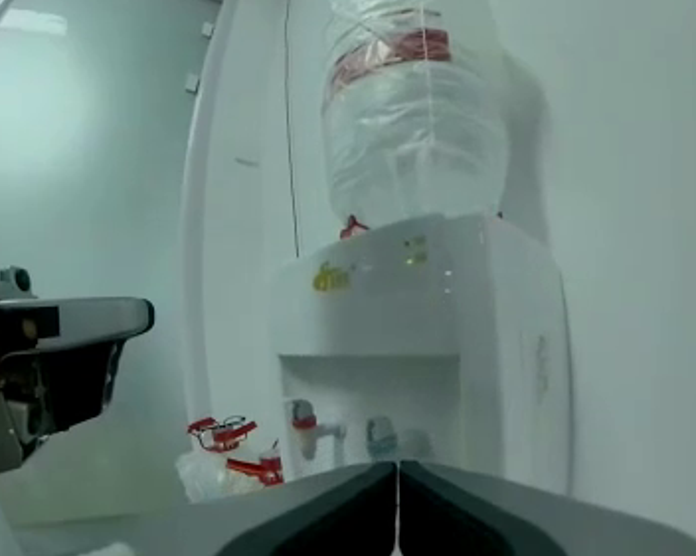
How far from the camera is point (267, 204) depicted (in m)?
1.03

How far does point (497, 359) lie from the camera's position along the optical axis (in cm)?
17.0

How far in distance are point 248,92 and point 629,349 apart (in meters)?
1.38

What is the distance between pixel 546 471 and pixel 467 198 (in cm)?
31.2

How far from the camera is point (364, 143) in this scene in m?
0.32

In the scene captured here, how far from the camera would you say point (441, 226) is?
201mm

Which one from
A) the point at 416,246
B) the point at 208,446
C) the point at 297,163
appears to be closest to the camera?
the point at 416,246

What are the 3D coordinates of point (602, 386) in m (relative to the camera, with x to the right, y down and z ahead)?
(0.335, 0.140, 0.295)

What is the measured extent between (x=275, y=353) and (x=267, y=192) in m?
0.80

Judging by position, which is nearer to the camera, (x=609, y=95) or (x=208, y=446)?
(x=609, y=95)

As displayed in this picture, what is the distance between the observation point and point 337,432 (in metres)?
0.32

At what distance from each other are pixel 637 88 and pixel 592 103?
73 mm

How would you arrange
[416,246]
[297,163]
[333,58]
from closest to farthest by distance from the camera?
[416,246]
[333,58]
[297,163]

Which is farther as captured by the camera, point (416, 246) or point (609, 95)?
point (609, 95)

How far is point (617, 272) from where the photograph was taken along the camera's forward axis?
0.972 ft

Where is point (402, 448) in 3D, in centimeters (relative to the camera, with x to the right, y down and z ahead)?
(4.5, 15.2, 23.9)

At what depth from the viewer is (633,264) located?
0.28 meters

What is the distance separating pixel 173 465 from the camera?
0.81 meters

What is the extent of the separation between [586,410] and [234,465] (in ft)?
1.99

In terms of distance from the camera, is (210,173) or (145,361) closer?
(145,361)

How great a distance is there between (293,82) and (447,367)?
1.11m

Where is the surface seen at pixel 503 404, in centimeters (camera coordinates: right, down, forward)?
(9.9, 8.1, 16.5)

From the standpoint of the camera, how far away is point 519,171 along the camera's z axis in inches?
16.14
